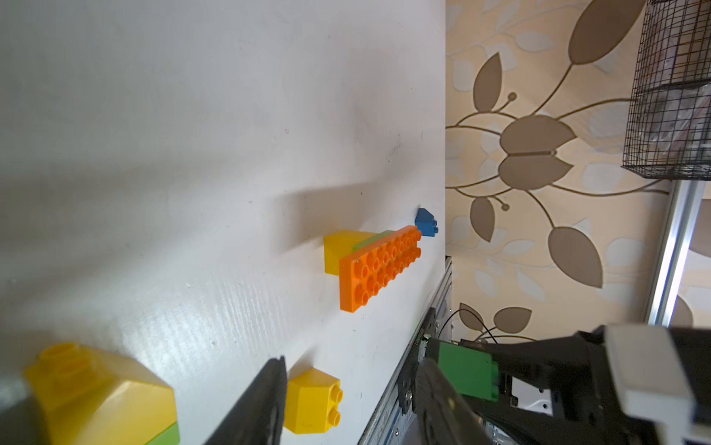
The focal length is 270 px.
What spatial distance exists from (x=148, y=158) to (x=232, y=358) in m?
0.112

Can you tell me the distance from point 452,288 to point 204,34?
77.3 centimetres

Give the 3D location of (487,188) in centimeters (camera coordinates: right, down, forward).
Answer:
(32.3, -7.9, 65.2)

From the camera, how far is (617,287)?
0.580 metres

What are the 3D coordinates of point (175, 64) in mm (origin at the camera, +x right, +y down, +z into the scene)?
(-83, -68, 121)

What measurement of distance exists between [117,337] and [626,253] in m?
0.799

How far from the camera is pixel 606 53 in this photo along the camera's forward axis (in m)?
0.493

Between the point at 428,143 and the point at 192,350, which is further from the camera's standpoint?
the point at 428,143

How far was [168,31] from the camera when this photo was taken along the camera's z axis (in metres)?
0.118

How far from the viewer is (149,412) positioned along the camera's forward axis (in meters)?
0.094

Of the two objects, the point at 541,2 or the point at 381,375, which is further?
the point at 541,2

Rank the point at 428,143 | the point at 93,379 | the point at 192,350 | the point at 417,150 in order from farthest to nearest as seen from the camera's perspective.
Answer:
the point at 428,143 → the point at 417,150 → the point at 192,350 → the point at 93,379

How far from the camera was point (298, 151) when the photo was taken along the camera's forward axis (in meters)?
0.194

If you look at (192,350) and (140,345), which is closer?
(140,345)

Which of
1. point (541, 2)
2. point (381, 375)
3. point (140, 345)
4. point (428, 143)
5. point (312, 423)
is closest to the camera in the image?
point (140, 345)

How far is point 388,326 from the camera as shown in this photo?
0.371 meters

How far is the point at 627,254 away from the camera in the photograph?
1.828 feet

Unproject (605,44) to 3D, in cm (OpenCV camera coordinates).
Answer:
(45.9, -30.5, 49.1)

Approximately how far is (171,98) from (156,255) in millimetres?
68

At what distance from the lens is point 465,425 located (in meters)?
0.065

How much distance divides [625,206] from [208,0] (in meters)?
0.741

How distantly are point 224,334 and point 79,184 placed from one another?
9.6 cm

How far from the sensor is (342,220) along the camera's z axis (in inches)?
9.90
